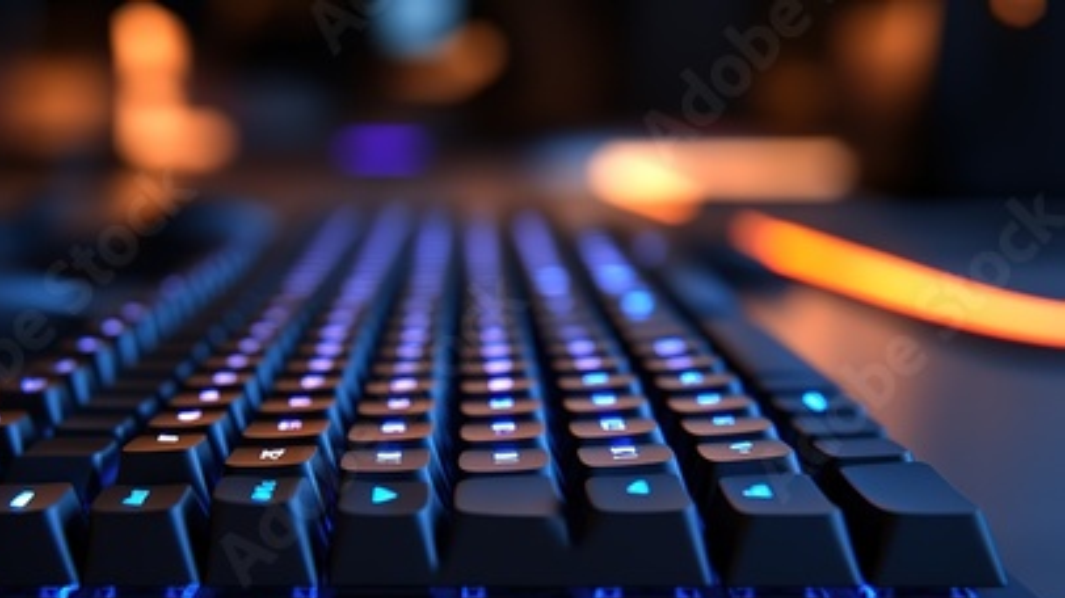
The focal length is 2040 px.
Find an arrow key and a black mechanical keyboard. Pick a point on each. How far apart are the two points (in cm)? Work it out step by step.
Arrow key: at (384, 533), depth ~ 26.4 cm
Black mechanical keyboard: at (415, 489), depth ~ 27.4 cm
Gap in the image plane ~ 0.7 cm
Depth gap = 27.4 - 26.4 = 1.0 cm
Straight-line distance = sqrt(gap in the image plane**2 + depth gap**2) = sqrt(0.7**2 + 1.0**2) = 1.2 cm
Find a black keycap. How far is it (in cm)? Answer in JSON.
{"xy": [916, 528], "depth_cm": 26.2}
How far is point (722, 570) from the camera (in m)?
0.264
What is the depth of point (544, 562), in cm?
26.4
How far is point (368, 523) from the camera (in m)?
0.264
